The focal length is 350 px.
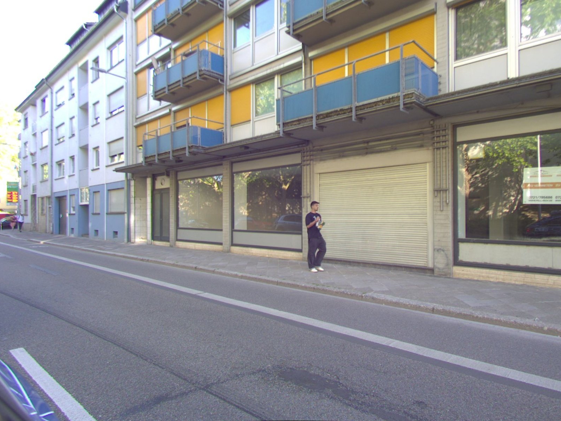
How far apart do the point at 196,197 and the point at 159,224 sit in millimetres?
2188

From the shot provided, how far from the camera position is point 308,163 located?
10480mm

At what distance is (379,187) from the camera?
29.4ft

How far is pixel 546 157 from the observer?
11.8 metres

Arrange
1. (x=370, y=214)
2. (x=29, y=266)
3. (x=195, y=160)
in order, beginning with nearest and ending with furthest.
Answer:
(x=370, y=214)
(x=29, y=266)
(x=195, y=160)

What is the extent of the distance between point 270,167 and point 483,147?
646 centimetres

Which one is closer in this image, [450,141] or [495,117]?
[495,117]

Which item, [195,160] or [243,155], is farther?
[195,160]

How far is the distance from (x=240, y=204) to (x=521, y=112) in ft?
30.9

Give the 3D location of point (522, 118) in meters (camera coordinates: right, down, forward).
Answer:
(4.88, -1.80, 6.82)

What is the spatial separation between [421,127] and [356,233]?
10.2 feet

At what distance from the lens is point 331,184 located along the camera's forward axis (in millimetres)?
10034

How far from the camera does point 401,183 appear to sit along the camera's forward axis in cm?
856

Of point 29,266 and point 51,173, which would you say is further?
point 51,173

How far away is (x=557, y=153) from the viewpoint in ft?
35.9

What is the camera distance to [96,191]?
22721 mm

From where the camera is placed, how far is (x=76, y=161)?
83.7ft

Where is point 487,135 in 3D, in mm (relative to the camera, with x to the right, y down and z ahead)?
(4374, -1535, 7185)

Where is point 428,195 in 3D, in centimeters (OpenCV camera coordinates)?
(349, -35, 807)

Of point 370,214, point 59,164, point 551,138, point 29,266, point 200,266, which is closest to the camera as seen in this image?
point 551,138

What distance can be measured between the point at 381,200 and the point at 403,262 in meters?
1.61

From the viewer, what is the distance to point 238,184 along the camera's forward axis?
44.1ft

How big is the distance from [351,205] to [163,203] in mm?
10301
